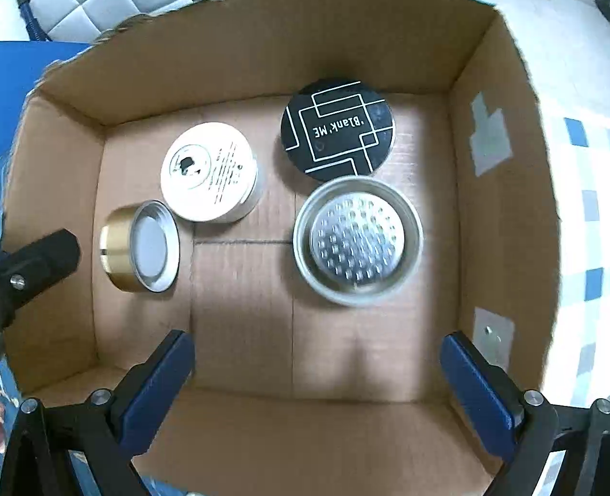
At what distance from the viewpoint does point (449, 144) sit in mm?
215

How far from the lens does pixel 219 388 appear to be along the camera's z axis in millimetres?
232

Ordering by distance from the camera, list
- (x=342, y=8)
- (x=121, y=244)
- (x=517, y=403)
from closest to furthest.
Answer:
(x=517, y=403) < (x=342, y=8) < (x=121, y=244)

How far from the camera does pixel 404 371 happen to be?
0.213m

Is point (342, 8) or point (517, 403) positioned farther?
point (342, 8)

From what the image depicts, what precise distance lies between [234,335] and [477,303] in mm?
191

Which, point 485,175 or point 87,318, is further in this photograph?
point 87,318

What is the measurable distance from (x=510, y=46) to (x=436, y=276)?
0.173 meters

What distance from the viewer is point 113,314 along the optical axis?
0.822 feet

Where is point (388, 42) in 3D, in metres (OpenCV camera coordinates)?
(0.055, -0.140, 0.160)

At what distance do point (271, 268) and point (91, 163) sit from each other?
0.224 metres

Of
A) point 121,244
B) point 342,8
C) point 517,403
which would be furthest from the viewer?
point 121,244

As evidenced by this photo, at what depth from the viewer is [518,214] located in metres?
0.131

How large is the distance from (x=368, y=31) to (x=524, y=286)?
18.1cm

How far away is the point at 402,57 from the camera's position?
17.3 centimetres

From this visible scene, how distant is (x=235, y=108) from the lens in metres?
0.241

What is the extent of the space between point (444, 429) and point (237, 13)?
30.8 centimetres

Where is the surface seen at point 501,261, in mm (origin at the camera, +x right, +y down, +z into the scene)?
(119, 8, 151)

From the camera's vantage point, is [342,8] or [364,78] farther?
[364,78]

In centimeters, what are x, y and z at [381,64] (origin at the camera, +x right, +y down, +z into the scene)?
(5.6, -13.7, 18.5)

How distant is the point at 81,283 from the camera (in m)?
0.237

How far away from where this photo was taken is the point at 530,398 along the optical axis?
0.192 ft

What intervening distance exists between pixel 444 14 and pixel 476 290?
18.7 cm
